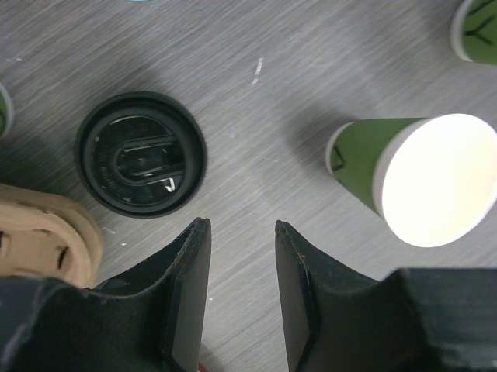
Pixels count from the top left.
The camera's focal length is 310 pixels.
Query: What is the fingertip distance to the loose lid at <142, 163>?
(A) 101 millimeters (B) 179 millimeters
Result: (A) 101 millimeters
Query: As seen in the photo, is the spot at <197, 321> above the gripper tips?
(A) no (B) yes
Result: (A) no
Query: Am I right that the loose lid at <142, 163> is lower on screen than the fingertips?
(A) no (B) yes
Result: (A) no
